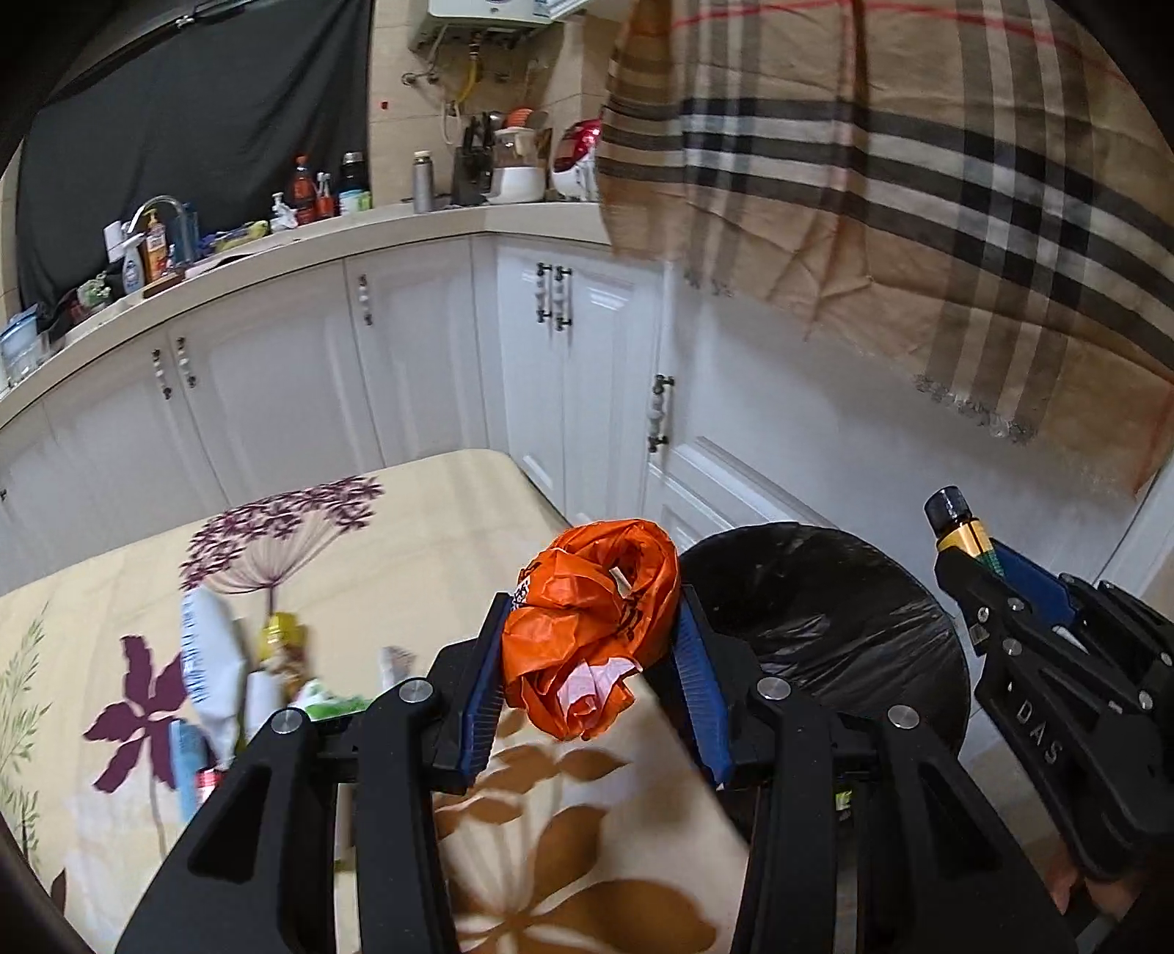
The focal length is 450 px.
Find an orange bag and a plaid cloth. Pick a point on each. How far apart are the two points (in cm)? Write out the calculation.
Orange bag: at (572, 637), depth: about 9.6 cm
Plaid cloth: at (739, 127), depth: about 29.1 cm
Difference across the image: about 38.7 cm
Depth difference = 29.1 - 9.6 = 19.5 cm
Straight-line distance = sqrt(difference across the image^2 + depth difference^2) = sqrt(38.7^2 + 19.5^2) = 43.3 cm
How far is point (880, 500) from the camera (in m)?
0.374
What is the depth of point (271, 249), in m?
0.622
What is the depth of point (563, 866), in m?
0.118
